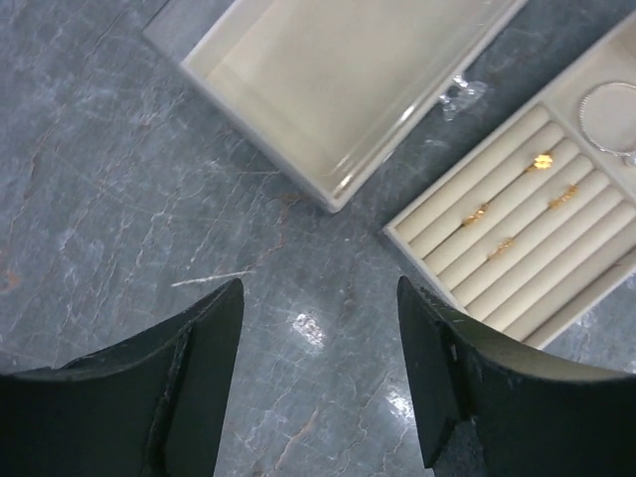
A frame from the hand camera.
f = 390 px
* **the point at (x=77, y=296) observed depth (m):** 0.311
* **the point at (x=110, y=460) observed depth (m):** 0.064
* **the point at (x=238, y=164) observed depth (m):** 0.305
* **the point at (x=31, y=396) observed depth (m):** 0.045
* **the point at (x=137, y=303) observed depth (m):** 0.308
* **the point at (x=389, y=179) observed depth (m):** 0.299
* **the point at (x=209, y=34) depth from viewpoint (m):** 0.238
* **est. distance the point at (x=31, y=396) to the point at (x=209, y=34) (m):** 0.244
